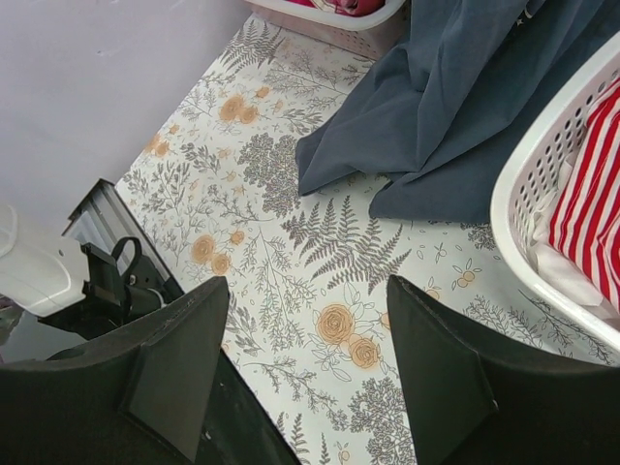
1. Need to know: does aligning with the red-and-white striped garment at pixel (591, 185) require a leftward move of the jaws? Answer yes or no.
no
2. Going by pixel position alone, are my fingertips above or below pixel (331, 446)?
above
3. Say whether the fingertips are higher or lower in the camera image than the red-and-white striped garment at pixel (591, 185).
lower
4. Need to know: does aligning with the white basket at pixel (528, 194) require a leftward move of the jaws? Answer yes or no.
no
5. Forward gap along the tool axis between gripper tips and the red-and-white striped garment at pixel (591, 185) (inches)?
4.8 in
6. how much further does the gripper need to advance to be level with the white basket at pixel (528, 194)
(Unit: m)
0.128 m
